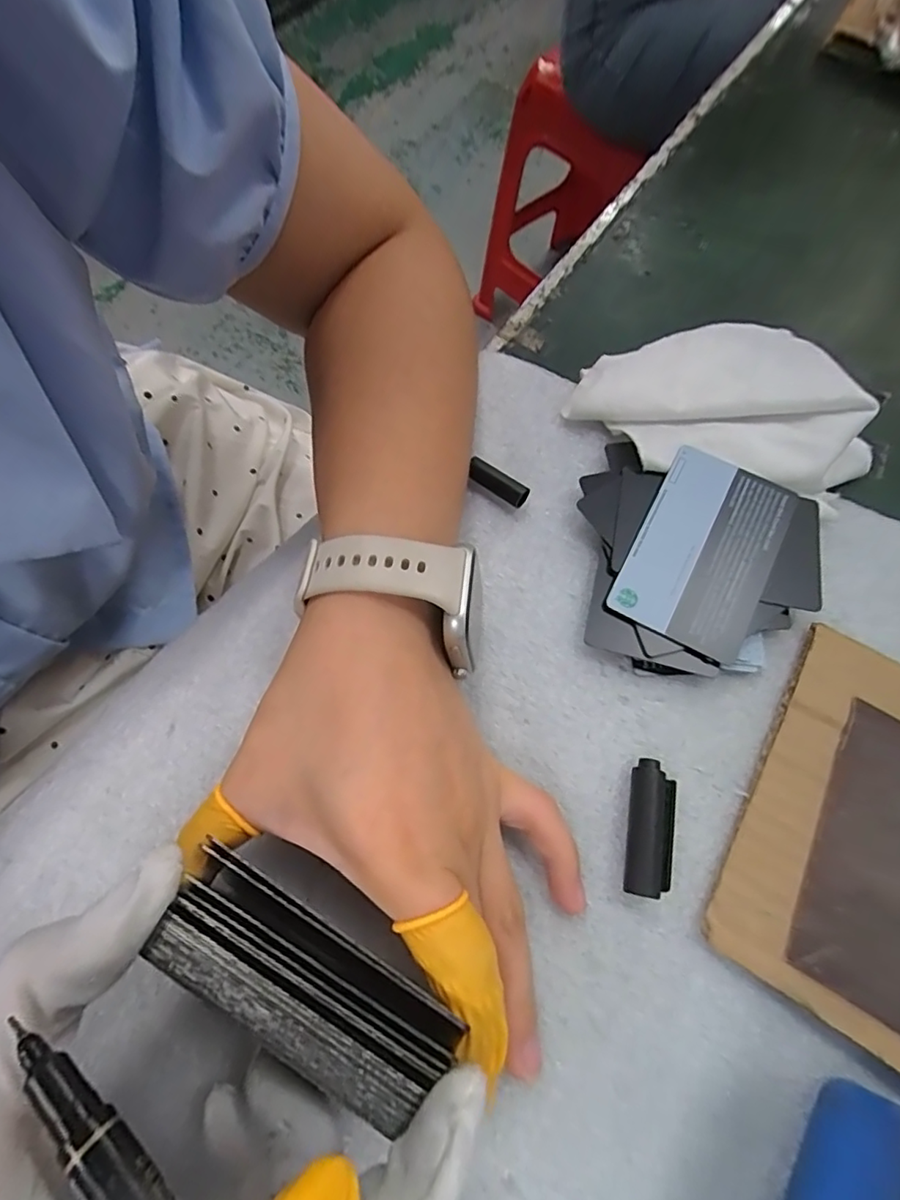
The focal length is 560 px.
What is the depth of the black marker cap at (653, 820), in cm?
19.7
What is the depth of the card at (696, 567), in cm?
22.7
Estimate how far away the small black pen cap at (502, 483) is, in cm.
24.8
